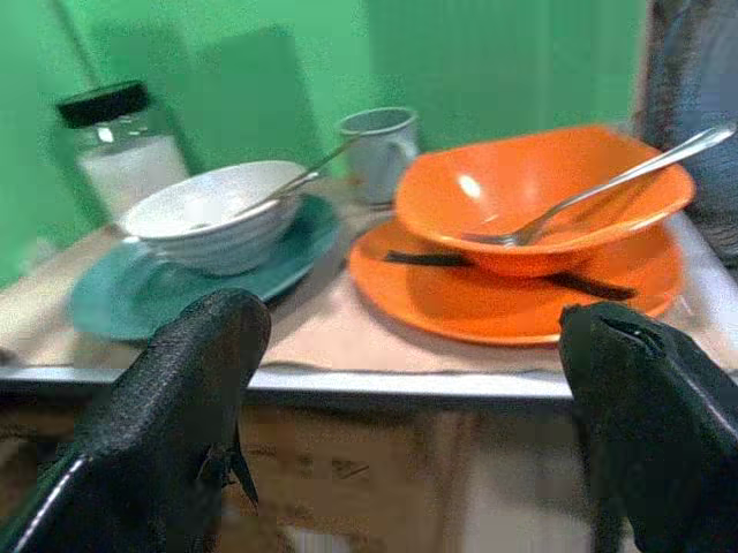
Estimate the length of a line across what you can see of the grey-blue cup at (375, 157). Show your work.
True span ≈ 7.3 cm
Opposite edges: (345, 163), (419, 149)
Span in pixels = √((419 − 345)² + (163 − 149)²) = 75 px
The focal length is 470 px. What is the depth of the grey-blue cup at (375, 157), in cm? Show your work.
Distance = focal length × true span / span in pixels = 470 × 7.3 / 75 = 45.7 cm
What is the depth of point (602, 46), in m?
0.438
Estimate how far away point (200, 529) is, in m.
0.068
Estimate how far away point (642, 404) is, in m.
0.071
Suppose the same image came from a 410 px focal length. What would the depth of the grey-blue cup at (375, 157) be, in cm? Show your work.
Distance = focal length × true span / span in pixels = 410 × 7.3 / 75 = 39.9 cm
